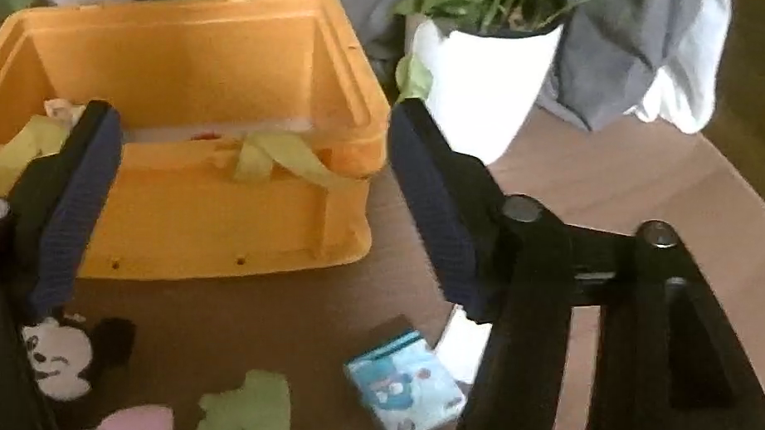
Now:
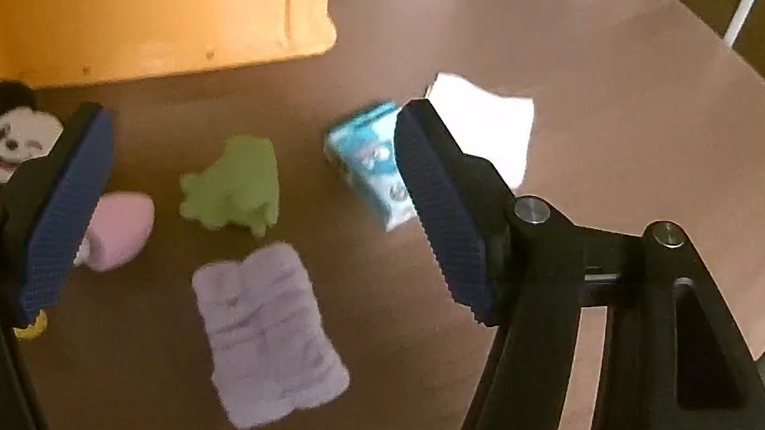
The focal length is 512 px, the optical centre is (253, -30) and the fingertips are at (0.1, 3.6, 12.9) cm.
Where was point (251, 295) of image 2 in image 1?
out of view
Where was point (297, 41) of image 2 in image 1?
[329, 253]
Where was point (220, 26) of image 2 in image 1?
[251, 239]
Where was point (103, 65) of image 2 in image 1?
[133, 263]
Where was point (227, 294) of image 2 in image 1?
out of view
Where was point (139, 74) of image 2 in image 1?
[170, 275]
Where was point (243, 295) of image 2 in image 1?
out of view
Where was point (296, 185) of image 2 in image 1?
[309, 411]
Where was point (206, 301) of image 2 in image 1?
out of view
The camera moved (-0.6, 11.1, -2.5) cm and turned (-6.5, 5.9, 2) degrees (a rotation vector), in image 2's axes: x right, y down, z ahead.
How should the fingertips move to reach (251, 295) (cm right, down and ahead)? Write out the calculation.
Same point in image 1: out of view, so can't triangulate
Depth ≈ 19.5 cm
Right of the camera ≈ -0.1 cm
Down from the camera ≈ 14.4 cm
Offset = (right, down, depth) - fingertips = (-0.1, 14.4, 19.5) - (0.1, 3.6, 12.9) = (-0.2, 10.8, 6.6) cm
Is that point where the fingertips would close? no
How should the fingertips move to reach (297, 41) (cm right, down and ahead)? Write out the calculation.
Same point in image 1: (329, 253)
Lens distortion: too large to triangulate
Depth ≈ 38.4 cm
Right of the camera = (x - centre x) * depth / focal length = (297 - 253) * 38.4 / 512 = 3.3 cm
Down from the camera = (y - centre y) * depth / focal length = (41 - (-30)) * 38.4 / 512 = 5.3 cm
Offset = (right, down, depth) - fingertips = (3.3, 5.3, 38.4) - (0.1, 3.6, 12.9) = (3.2, 1.7, 25.5) cm
Is that point where the fingertips would close? no
